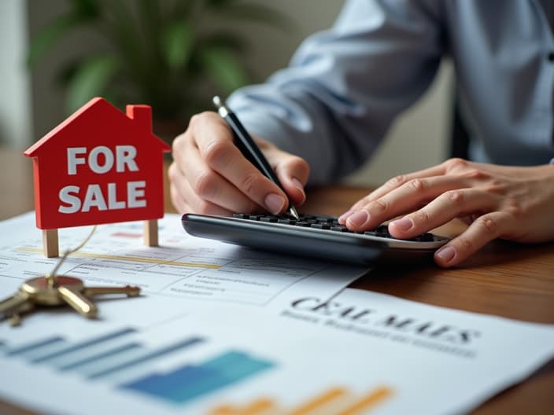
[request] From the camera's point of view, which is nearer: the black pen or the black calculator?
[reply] Closer: the black calculator
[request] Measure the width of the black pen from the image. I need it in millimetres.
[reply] roughly 11 mm
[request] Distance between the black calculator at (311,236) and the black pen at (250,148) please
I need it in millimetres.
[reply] Looks like 151 mm.
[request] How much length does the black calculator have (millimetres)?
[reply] It's about 157 mm long.
